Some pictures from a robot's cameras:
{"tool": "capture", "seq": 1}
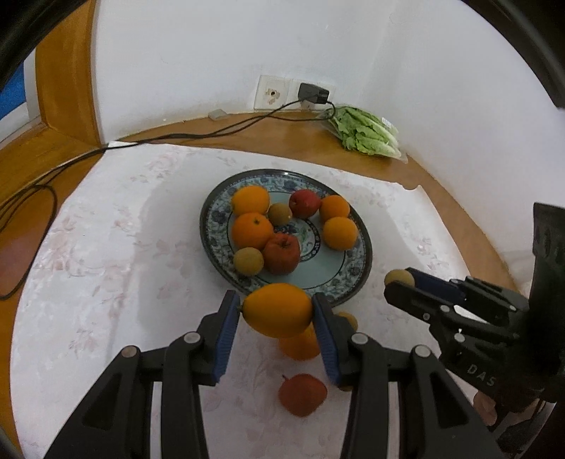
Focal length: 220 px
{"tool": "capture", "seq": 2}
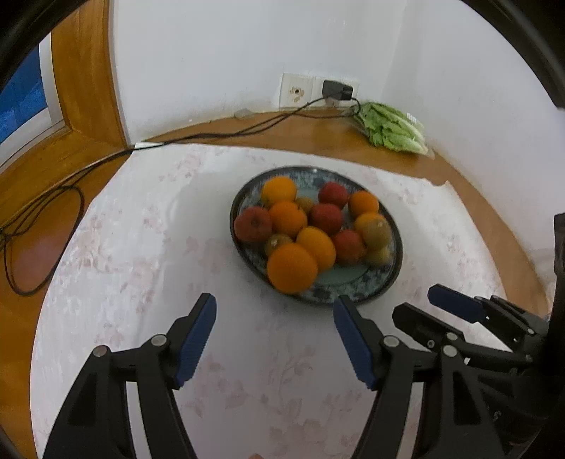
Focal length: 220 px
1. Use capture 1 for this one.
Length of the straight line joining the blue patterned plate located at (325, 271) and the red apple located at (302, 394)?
About 11.6 cm, straight-line.
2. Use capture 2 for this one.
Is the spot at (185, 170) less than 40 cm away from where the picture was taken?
Yep.
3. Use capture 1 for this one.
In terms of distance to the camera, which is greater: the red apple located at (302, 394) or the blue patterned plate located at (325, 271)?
The blue patterned plate, I'd say.
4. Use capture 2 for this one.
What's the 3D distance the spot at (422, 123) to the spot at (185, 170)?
About 68.3 cm apart.
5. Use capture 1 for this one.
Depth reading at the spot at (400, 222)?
29.1 cm.
